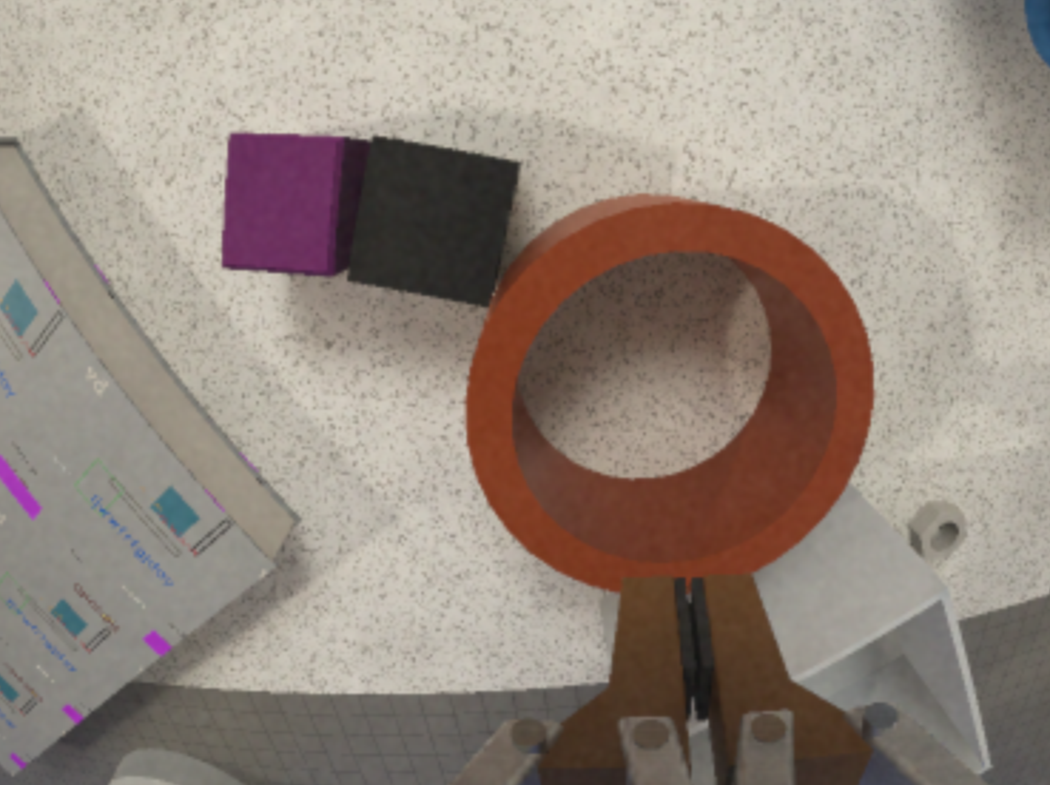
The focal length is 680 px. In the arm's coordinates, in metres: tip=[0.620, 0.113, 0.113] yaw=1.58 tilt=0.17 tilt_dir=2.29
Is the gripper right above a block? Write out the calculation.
Block: pixel (433, 220)
Going straight down, the gripper lands at: (617, 411)
Offset right in the image ≈ -0.044 m
Offset up in the image ≈ 0.061 m
Image right, in the arm's axes = (cos(yaw), sin(yaw)) = (cos(1.58), sin(1.58)) = (-0.009, 1.000)
Image up, in the arm's axes = (-sin(yaw), cos(yaw)) = (-1.000, -0.009)
Move = offset right * image right + offset up * image up = -0.044 * (-0.009, 1.000) + 0.061 * (-1.000, -0.009) = (-0.061, -0.045) m
Target = tip + move = (0.620, 0.113) + (-0.061, -0.045) = (0.559, 0.068) m
Length of the move = sqrt((-0.061)^2 + (-0.045)^2) = 0.076 m
Lined up (within 0.02 m)? 0.076 >= 0.02, so no
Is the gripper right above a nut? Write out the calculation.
Nut: pixel (946, 536)
Going straight down, the gripper lands at: (617, 411)
Offset right in the image ≈ 0.121 m
Offset up in the image ≈ -0.056 m
Image right, in the arm's axes = (cos(yaw), sin(yaw)) = (cos(1.58), sin(1.58)) = (-0.009, 1.000)
Image up, in the arm's axes = (-sin(yaw), cos(yaw)) = (-1.000, -0.009)
Move = offset right * image right + offset up * image up = 0.121 * (-0.009, 1.000) + (-0.056) * (-1.000, -0.009) = (0.055, 0.122) m
Target = tip + move = (0.620, 0.113) + (0.055, 0.122) = (0.675, 0.235) m
Length of the move = sqrt(0.055^2 + 0.122^2) = 0.134 m
Lined up (within 0.02 m)? 0.134 >= 0.02, so no
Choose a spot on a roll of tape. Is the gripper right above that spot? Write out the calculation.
Roll of tape: pixel (727, 487)
Going straight down, the gripper lands at: (617, 411)
Offset right in the image ≈ 0.029 m
Offset up in the image ≈ -0.017 m
Image right, in the arm's axes = (cos(yaw), sin(yaw)) = (cos(1.58), sin(1.58)) = (-0.009, 1.000)
Image up, in the arm's axes = (-sin(yaw), cos(yaw)) = (-1.000, -0.009)
Move = offset right * image right + offset up * image up = 0.029 * (-0.009, 1.000) + (-0.017) * (-1.000, -0.009) = (0.017, 0.029) m
Target = tip + move = (0.620, 0.113) + (0.017, 0.029) = (0.637, 0.142) m
Length of the move = sqrt(0.017^2 + 0.029^2) = 0.034 m
Lined up (within 0.02 m)? 0.034 >= 0.02, so no
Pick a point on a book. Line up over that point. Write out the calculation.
Book: pixel (24, 470)
Going straight down, the gripper lands at: (617, 411)
Offset right in the image ≈ -0.191 m
Offset up in the image ≈ 0.000 m
Image right, in the arm's axes = (cos(yaw), sin(yaw)) = (cos(1.58), sin(1.58)) = (-0.009, 1.000)
Image up, in the arm's axes = (-sin(yaw), cos(yaw)) = (-1.000, -0.009)
Move = offset right * image right + offset up * image up = -0.191 * (-0.009, 1.000) + 0.000 * (-1.000, -0.009) = (0.002, -0.191) m
Target = tip + move = (0.620, 0.113) + (0.002, -0.191) = (0.622, -0.078) m
Length of the move = sqrt(0.002^2 + (-0.191)^2) = 0.191 m
Lined up before moving (within 0.02 m)? 0.191 >= 0.02, so no
